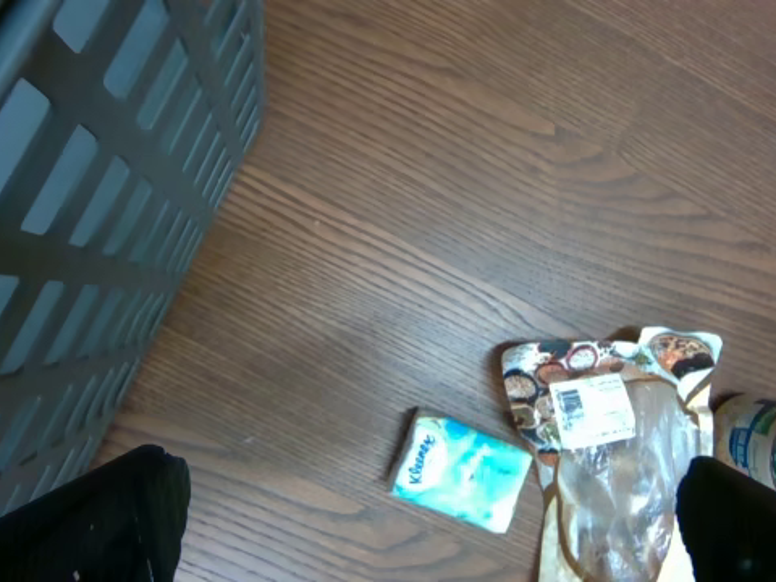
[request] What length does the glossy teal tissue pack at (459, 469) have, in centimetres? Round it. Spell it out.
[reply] Seven centimetres
